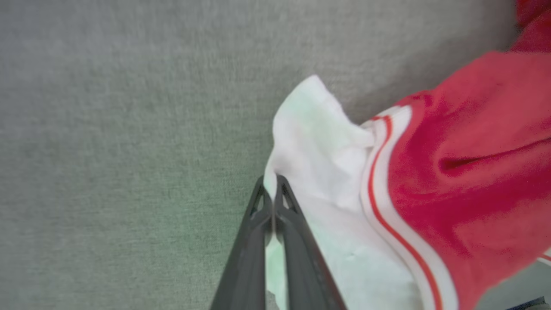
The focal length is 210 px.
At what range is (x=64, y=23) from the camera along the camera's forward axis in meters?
0.084

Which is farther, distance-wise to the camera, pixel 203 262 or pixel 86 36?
pixel 203 262

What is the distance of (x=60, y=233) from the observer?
103mm

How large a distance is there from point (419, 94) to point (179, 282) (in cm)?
16.8

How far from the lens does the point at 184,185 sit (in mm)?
106

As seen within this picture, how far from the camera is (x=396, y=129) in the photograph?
10.5cm

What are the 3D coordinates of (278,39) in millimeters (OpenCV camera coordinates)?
(1, -59, 97)

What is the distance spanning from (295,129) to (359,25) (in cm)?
6.2

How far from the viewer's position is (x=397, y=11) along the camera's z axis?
10.3 cm

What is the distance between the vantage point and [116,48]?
89 mm

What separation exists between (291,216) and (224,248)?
0.060 m

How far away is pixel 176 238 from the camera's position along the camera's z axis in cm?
11.2

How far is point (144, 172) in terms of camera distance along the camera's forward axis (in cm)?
10.2

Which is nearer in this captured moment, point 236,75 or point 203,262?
point 236,75

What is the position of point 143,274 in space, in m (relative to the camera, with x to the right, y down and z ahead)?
(-0.074, 0.061, 0.115)

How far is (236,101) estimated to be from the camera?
10.0 cm

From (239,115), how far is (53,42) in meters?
0.086

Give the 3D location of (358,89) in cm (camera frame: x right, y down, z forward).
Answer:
(4.3, -3.9, 10.8)

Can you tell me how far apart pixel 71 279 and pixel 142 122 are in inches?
3.85

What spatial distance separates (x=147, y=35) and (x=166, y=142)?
0.048 metres
